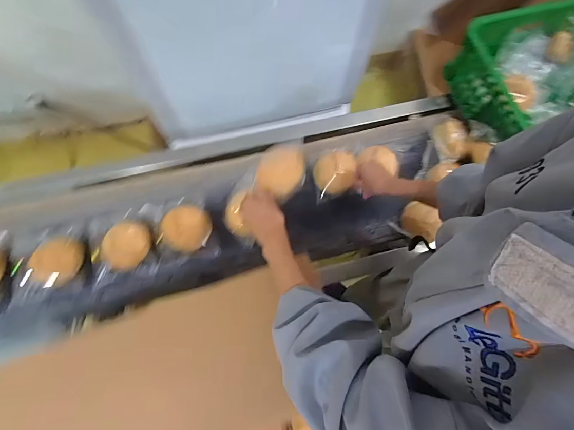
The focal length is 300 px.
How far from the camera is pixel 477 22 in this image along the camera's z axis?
0.712 metres

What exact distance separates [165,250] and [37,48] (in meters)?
1.166

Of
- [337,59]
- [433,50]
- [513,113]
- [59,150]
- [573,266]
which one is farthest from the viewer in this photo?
[433,50]

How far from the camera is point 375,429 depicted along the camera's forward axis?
249 millimetres

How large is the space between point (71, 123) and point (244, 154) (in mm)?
1327

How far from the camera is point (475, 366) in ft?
0.732

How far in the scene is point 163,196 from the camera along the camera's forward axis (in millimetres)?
707

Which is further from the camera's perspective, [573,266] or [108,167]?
[108,167]

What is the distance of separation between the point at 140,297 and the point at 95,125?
1.313m

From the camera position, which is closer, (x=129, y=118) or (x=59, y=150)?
(x=59, y=150)

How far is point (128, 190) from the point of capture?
70.9 centimetres

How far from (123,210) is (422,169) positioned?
698 mm

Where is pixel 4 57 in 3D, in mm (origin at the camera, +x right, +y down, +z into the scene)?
(-1131, -630, 1201)

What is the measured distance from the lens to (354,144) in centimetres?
76.6

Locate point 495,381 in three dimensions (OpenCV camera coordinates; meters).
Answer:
(0.145, 0.115, 0.208)

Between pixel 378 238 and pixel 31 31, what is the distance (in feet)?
4.793

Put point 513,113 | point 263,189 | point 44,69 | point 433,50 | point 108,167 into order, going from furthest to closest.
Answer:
point 433,50
point 44,69
point 108,167
point 513,113
point 263,189

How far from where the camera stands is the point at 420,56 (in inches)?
64.54

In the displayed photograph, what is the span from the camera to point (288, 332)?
1.182 ft

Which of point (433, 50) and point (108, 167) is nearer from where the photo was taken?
point (108, 167)

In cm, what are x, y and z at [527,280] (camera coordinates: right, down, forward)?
(9.4, 2.6, 11.7)

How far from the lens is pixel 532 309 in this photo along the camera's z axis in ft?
0.382

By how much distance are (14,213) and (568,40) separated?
55.13 inches
